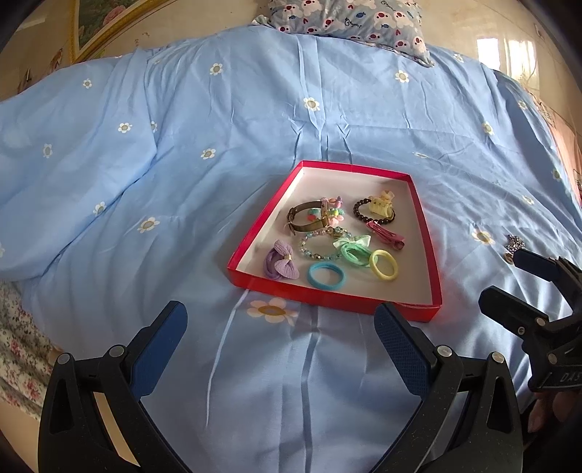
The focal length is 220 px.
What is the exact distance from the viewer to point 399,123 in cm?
50.9

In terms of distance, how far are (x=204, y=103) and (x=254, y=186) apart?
0.409m

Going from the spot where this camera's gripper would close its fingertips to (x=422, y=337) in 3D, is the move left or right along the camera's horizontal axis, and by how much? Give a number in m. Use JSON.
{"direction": "right", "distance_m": 0.057}

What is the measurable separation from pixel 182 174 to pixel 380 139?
532mm

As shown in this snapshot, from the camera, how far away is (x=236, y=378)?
141 millimetres

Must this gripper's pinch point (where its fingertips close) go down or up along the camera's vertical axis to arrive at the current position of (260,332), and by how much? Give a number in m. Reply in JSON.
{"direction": "down", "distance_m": 0.042}

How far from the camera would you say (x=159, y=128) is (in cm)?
63.6

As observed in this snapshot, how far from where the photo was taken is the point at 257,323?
0.181 metres

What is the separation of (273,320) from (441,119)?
699 mm

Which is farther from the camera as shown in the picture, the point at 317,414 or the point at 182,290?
the point at 182,290

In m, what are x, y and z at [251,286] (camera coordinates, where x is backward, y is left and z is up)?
(-0.219, 0.030, -0.047)

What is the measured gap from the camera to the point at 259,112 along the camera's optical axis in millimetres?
560

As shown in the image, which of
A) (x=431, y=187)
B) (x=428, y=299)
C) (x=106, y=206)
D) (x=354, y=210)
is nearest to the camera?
(x=428, y=299)

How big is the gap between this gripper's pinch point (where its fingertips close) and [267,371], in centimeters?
6.5

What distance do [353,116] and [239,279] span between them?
55.2cm

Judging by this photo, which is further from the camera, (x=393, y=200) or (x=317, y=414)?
(x=393, y=200)

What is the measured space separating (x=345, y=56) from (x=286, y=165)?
1.355 ft

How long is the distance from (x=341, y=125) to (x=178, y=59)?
0.615 metres

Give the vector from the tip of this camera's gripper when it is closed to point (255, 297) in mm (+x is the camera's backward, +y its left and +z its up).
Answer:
(-88, 25, -23)

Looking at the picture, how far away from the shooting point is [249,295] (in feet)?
0.716

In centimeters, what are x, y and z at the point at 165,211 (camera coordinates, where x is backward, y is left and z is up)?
(-40.5, 23.1, 5.5)

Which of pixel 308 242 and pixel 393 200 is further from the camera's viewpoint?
pixel 393 200

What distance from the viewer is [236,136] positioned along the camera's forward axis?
23.07 inches

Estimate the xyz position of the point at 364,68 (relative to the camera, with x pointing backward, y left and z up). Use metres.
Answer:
(-0.488, -0.248, 0.505)

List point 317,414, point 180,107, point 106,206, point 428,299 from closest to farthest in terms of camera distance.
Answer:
point 317,414, point 428,299, point 106,206, point 180,107

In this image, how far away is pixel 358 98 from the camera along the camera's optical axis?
20.55 inches

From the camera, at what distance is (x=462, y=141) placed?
0.443 meters
